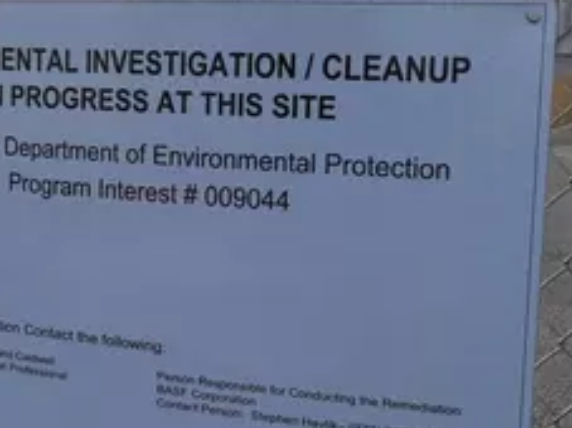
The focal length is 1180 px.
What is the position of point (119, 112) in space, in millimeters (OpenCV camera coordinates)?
(-232, -142, 1627)

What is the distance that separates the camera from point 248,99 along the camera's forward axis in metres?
1.56

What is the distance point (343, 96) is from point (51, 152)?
1.47 feet

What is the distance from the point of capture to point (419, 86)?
58.9 inches

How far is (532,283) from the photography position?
1.49 m

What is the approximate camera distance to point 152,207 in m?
1.64

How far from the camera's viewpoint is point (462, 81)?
4.87 feet

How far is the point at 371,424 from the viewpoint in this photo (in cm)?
158

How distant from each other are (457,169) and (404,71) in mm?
140

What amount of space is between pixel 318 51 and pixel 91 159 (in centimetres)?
37

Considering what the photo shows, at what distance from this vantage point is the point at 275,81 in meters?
1.55

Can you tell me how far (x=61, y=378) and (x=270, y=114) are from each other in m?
0.52

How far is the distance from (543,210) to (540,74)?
17cm

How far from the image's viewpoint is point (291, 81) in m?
1.54

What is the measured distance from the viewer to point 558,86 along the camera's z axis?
1.57 m

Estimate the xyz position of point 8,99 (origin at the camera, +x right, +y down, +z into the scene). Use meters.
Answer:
(-0.41, -0.17, 1.70)

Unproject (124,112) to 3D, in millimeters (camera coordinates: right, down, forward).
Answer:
(-225, -142, 1624)

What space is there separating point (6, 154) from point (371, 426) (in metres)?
0.66
